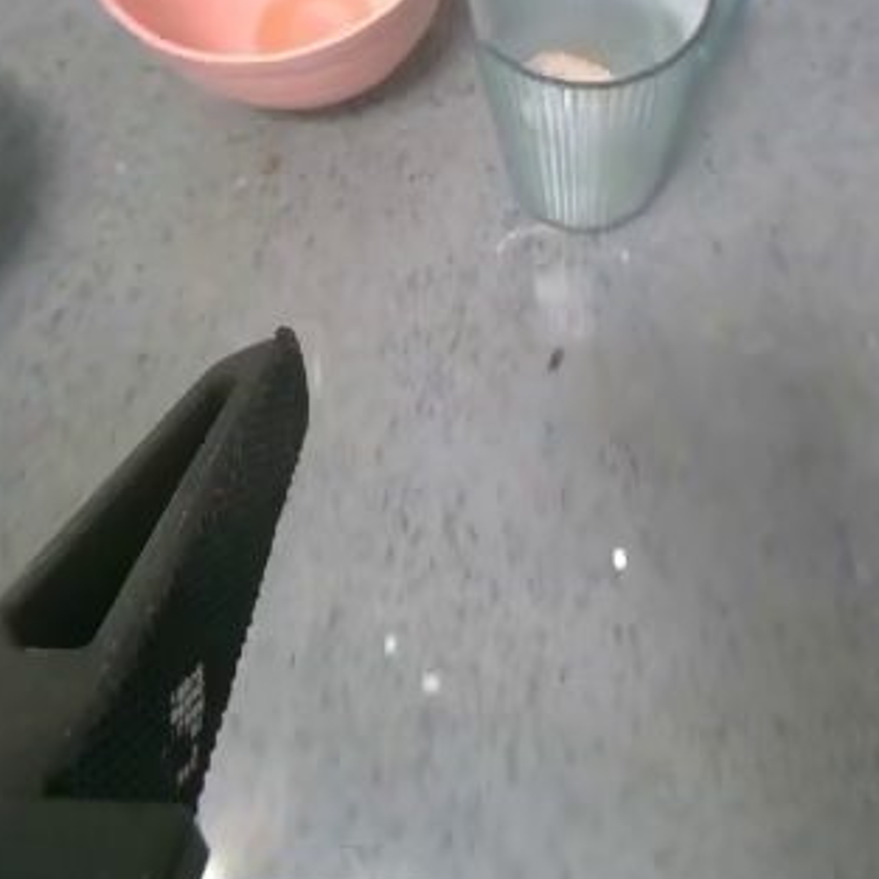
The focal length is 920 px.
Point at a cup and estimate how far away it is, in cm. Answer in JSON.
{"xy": [599, 29], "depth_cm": 35.2}
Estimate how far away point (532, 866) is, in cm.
31.9
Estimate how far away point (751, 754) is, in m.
0.33
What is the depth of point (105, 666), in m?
0.07
